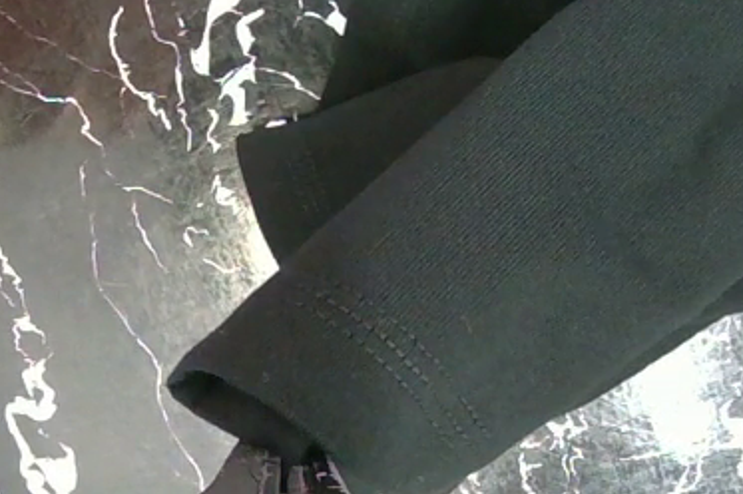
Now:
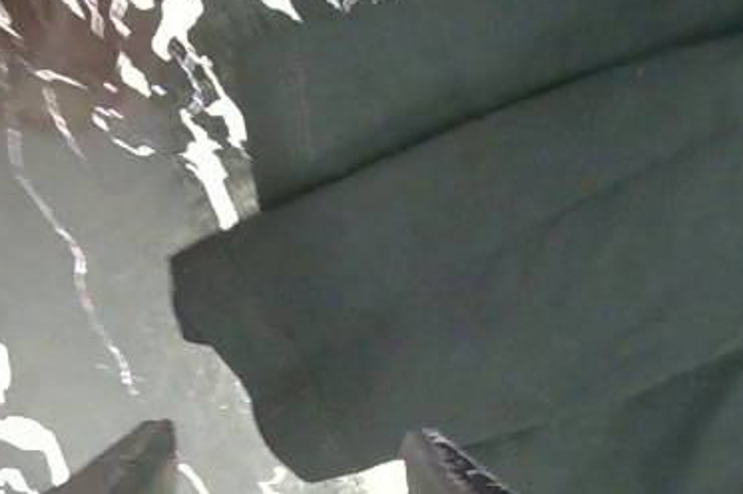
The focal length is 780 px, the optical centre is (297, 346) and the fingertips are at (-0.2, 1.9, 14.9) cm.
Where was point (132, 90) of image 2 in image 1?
[225, 211]
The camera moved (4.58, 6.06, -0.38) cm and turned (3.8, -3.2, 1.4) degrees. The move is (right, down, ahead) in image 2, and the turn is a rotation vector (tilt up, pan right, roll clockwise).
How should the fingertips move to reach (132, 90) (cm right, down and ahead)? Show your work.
In image 1: (225, 211)
Lens distortion: small
With the camera's turn undone = (225, 211) rotated by (-3.8, 3.2, -1.4) degrees = (267, 265)
Parallax in y = 265 - 90 = 175 px
Pixels from centre = 265 - 346 = -81 px
Depth = (focal length × move down - pixels from centre × move ahead) / parallax = (780 × 6.06 - (-81) × (-0.38)) / 175 = (4726.8 - 30.78) / 175 = 4696.02 / 175 = 26.8 cm
Right of the camera = (x - centre x) × depth / focal length = (132 - 297) × 26.8 / 780 = -5.7 cm
Down from the camera = (y - centre y) × depth / focal length = (90 - 346) × 26.8 / 780 = -8.8 cm
From the fingertips = (right, down, depth) - fingertips = (-5.7, -8.8, 26.8) - (-0.2, 1.9, 14.9) = (-5.5, -10.7, 11.9) cm
Between the fingers? no
